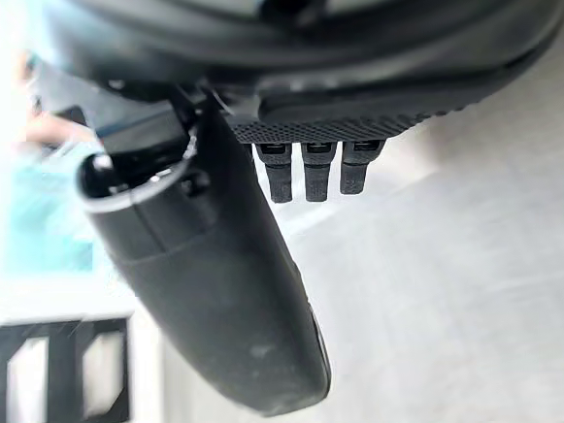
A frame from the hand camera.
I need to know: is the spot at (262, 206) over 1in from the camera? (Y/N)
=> Y
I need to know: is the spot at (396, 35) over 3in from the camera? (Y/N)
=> N
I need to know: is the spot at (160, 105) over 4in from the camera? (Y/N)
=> N
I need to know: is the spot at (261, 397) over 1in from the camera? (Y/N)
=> Y
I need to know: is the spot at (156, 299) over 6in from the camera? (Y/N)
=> N
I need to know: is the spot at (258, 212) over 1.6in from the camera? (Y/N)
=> Y
